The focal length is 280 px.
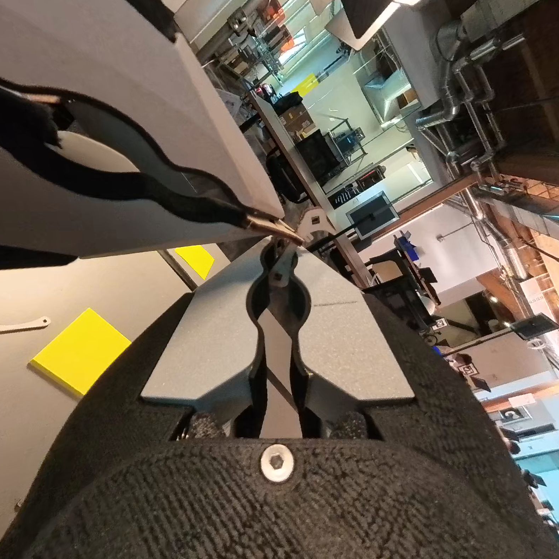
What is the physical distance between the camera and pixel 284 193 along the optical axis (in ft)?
9.564

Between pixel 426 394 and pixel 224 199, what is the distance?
7.8 centimetres

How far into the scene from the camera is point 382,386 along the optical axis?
0.068 m

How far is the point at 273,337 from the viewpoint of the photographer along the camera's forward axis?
665 millimetres

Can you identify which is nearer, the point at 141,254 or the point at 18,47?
the point at 18,47

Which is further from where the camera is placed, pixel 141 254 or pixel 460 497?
pixel 141 254

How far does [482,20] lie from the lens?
2721 mm

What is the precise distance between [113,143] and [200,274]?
473mm

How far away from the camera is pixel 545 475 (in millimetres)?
5091

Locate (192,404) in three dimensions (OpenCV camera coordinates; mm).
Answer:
(-20, 28, 65)

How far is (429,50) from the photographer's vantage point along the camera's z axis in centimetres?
384.4

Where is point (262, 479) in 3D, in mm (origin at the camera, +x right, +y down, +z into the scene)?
(-3, 34, 50)

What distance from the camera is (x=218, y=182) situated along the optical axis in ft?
0.270

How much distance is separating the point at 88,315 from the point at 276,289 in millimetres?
1979

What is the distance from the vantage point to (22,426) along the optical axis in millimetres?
244

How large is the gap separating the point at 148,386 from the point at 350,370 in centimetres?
4.9

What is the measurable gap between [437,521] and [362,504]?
0.037 ft

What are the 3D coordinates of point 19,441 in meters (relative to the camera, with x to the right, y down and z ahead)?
(-0.211, 0.130, 0.238)

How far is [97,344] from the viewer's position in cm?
31.9
